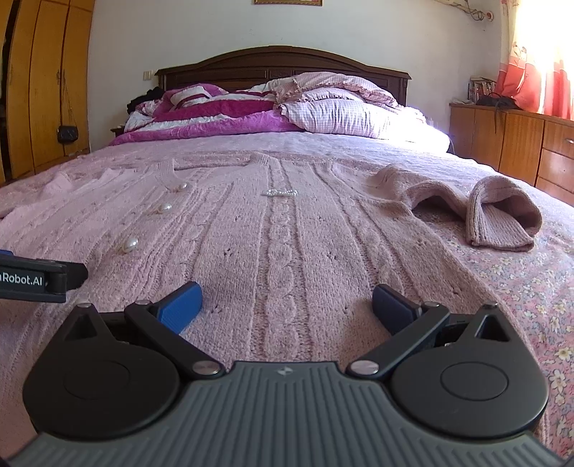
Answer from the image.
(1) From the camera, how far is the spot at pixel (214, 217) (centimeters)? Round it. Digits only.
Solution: 23
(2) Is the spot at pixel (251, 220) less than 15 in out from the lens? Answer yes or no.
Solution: yes
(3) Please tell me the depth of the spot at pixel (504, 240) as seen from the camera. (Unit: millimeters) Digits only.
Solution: 187
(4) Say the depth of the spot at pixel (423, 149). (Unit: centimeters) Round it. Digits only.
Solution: 102
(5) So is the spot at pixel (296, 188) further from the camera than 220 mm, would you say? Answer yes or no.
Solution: yes
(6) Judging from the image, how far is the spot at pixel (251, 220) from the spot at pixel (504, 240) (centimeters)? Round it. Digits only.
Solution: 23
